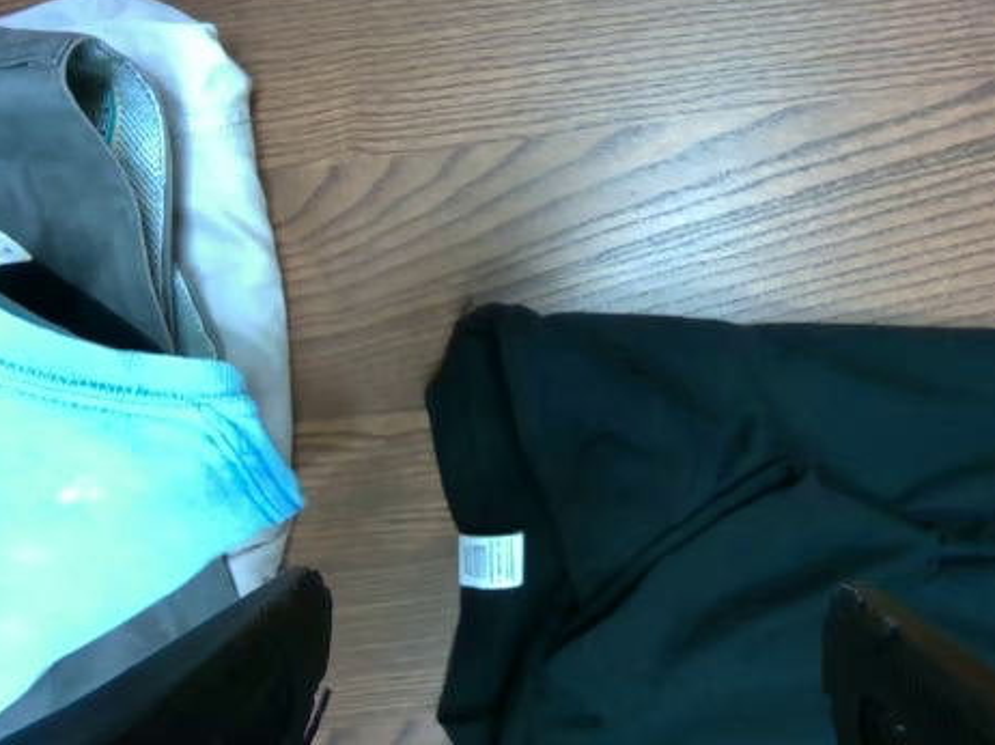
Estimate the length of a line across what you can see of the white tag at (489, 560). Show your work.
Physical size ≈ 3.1 cm
Opposite edges: (459, 560), (522, 560)
Size in pixels = 522 - 459 = 63 px
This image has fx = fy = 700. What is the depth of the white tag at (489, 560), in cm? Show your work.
Depth = focal length × physical size / size in pixels = 700 × 3.1 / 63 = 34.4 cm
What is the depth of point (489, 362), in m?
0.336
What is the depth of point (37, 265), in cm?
26.3
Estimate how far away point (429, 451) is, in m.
0.349
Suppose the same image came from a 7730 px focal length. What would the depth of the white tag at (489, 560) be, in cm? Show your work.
Depth = focal length × physical size / size in pixels = 7730 × 3.1 / 63 = 380.4 cm
